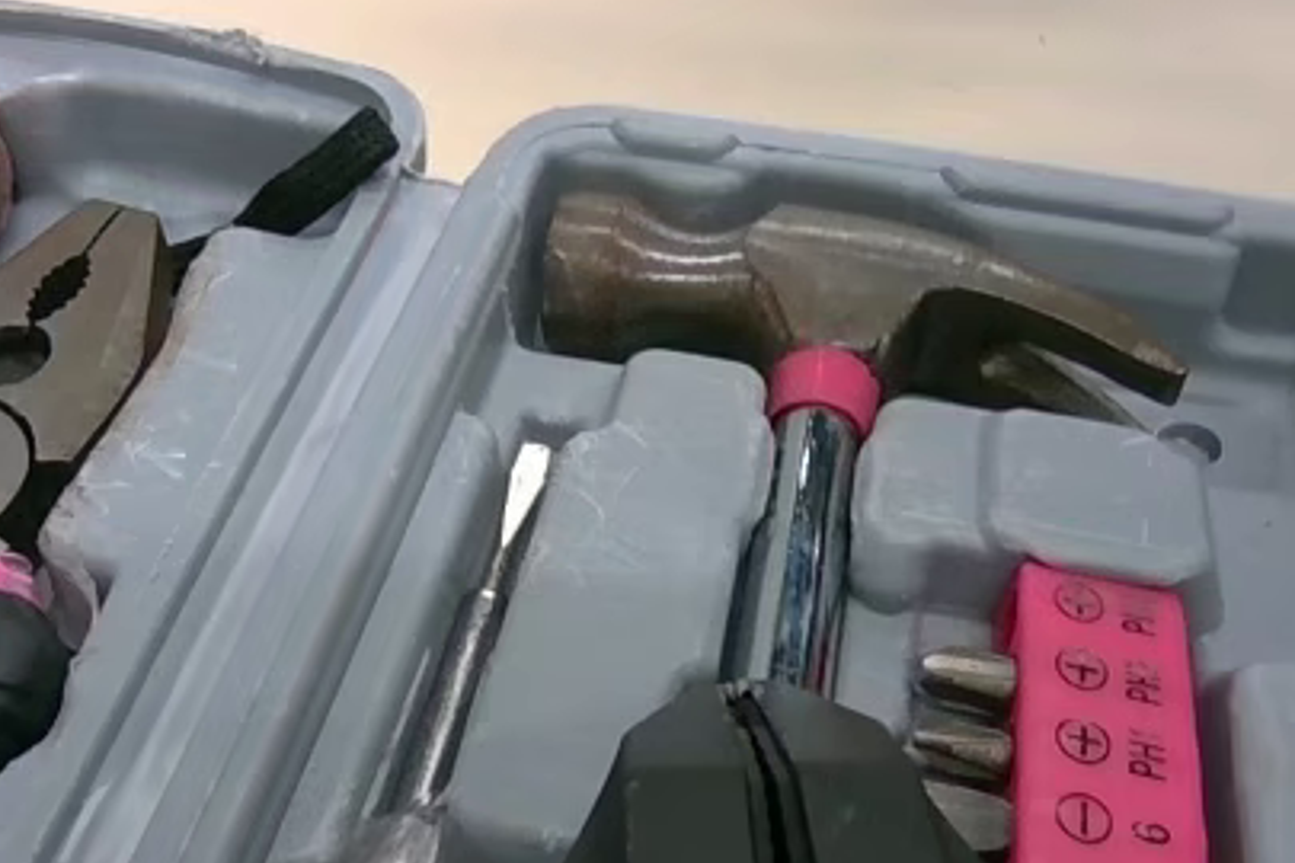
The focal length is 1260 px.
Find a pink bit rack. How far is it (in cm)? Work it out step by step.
Position in the image: (1101, 794)
Opposite edges: (1016, 810), (1204, 804)
Size in pixels = sqrt((1204 - 1016)**2 + (810 - 804)**2) = 188 px
True size ~ 1.7 cm
Distance from the camera = focal length * true size / size in pixels = 1260 * 1.7 / 188 = 11.4 cm
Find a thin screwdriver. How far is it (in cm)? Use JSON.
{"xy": [436, 765], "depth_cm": 11.3}
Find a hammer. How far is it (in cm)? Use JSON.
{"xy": [852, 286], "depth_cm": 14.6}
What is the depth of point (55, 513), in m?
0.123
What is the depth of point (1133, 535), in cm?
12.4
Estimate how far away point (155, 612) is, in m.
0.117
